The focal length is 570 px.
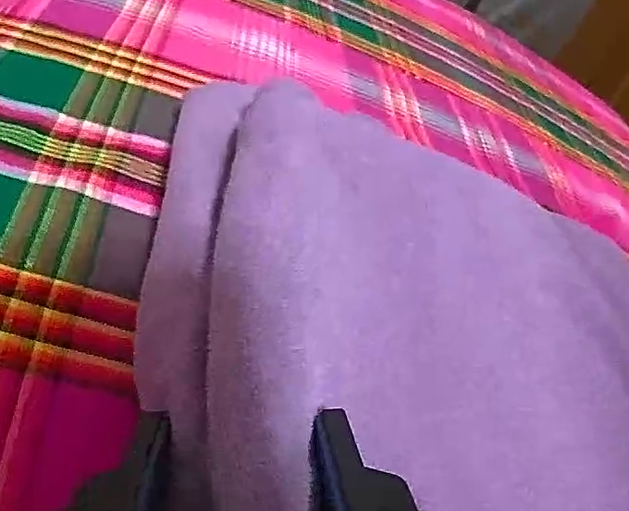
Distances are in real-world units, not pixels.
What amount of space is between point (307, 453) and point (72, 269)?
0.088 meters

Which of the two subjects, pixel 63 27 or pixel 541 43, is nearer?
pixel 63 27

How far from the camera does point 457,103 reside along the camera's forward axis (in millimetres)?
384

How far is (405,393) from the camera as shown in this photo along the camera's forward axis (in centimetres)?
15.2

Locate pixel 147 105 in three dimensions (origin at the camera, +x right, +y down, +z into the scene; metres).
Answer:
(-0.067, -0.062, 0.221)

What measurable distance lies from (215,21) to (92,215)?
0.181 meters

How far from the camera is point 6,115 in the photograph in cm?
18.1

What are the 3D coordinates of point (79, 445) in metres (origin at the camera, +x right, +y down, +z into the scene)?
(-0.055, 0.045, 0.122)

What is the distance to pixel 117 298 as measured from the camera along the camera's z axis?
15.5 centimetres

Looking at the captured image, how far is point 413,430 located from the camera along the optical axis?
146 mm

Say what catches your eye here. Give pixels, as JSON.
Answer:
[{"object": "purple fleece cloth", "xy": [419, 311]}]

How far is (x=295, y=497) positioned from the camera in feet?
0.343

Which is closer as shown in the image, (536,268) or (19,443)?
(19,443)

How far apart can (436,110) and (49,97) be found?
242mm

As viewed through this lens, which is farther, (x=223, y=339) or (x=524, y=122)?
(x=524, y=122)

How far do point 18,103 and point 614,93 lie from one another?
169.3 centimetres

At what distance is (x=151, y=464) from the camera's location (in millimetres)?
93

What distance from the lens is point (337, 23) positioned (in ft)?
1.268
